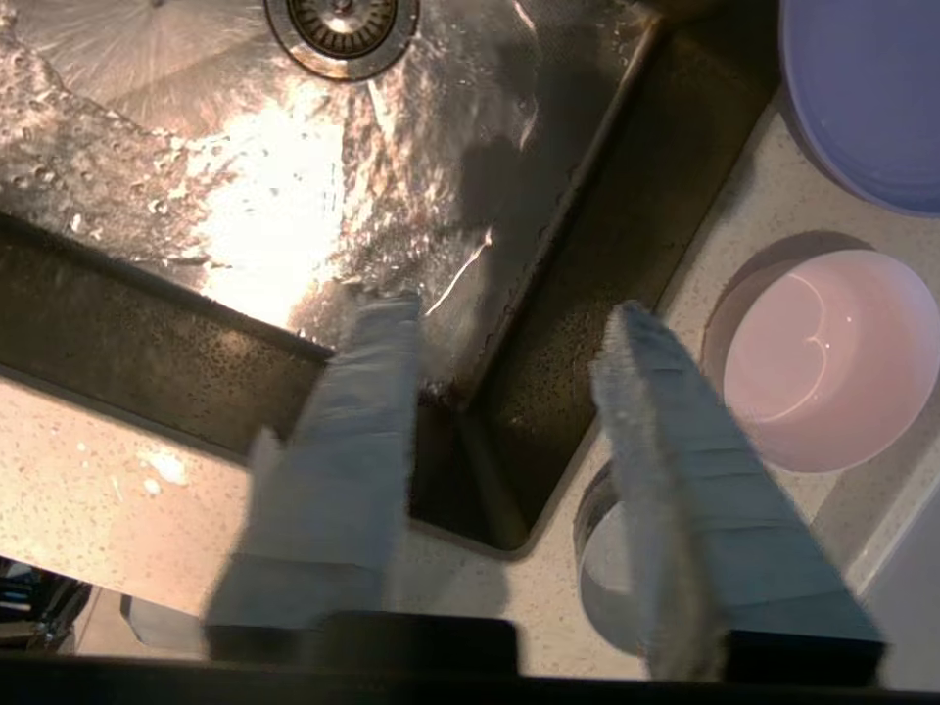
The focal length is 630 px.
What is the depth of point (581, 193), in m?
0.539
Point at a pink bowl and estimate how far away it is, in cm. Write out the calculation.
Position in the image: (831, 357)
Edge pixels: (780, 275), (892, 443)
Apparent size = sqrt((892 - 780)^2 + (443 - 275)^2) = 202 px
Physical size: about 11.1 cm
Depth = focal length * physical size / apparent size = 630 * 11.1 / 202 = 34.6 cm
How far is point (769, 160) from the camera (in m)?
0.336
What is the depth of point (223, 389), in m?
0.428
